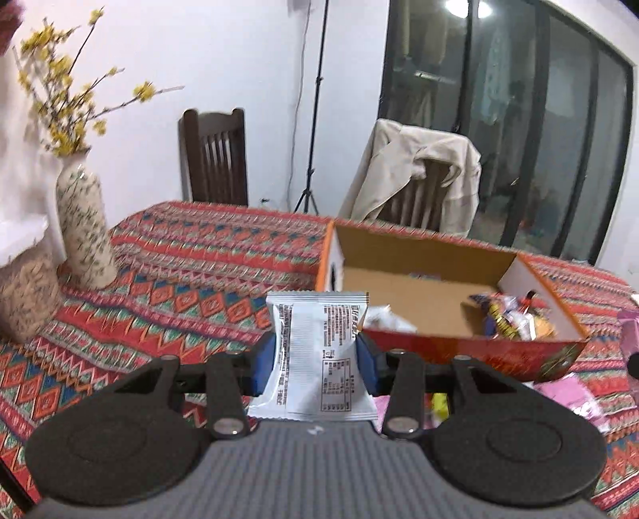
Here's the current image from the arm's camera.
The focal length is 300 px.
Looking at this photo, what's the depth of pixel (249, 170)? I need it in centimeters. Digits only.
123.6
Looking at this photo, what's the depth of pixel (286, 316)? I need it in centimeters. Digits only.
15.3
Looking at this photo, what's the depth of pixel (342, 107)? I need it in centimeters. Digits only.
159.3
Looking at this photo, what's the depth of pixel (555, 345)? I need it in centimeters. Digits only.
23.2
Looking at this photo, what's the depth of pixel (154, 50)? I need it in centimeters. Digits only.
46.4
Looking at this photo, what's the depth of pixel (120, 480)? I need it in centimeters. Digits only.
3.4
